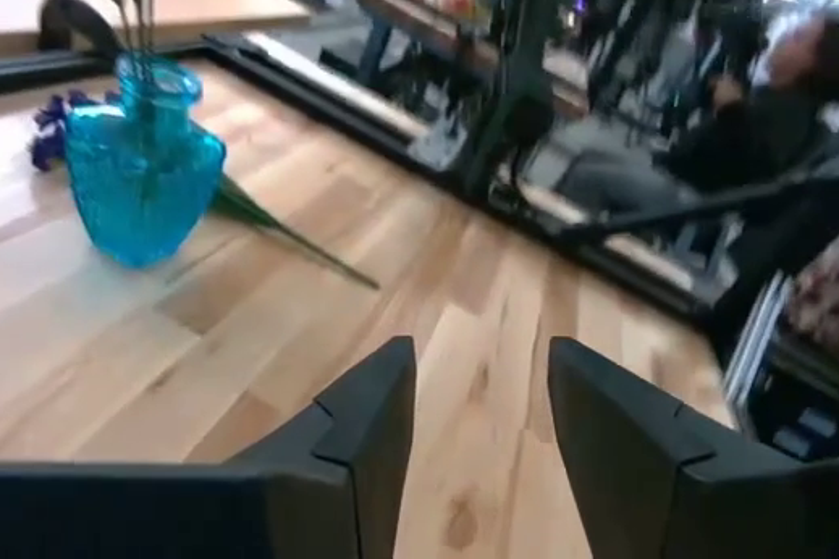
How far away is the purple sprig seen at (46, 147) from the hand's fingertips?
A: 0.425 metres B: 0.862 metres
-> A
